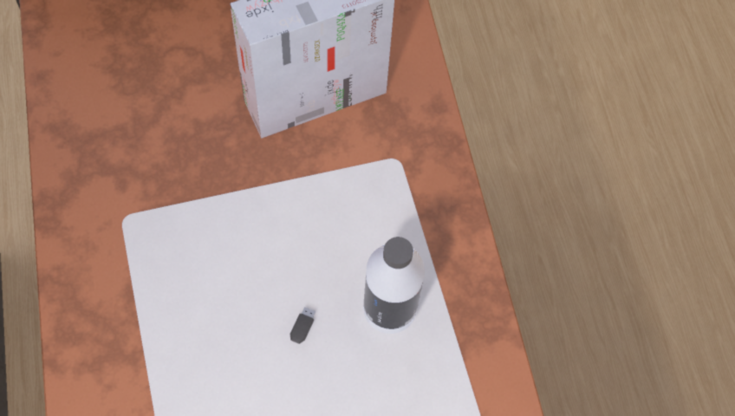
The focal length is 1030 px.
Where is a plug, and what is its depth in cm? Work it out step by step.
Pixel: (302, 326)
Opposite edges: (294, 342), (309, 310)
Size in the image = √((309 - 294)² + (342 - 310)²) = 35 px
Real size ≈ 4.1 cm
Depth = focal length · real size / size in the image = 1030 · 4.1 / 35 = 120.7 cm
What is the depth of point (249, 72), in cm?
117.0
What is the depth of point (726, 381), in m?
1.974
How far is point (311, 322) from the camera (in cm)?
115.8
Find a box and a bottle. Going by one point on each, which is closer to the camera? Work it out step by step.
Box: pixel (309, 56), depth ≈ 116.2 cm
Bottle: pixel (393, 286), depth ≈ 105.3 cm
Depths: 105.3 < 116.2
Closer to the camera: bottle
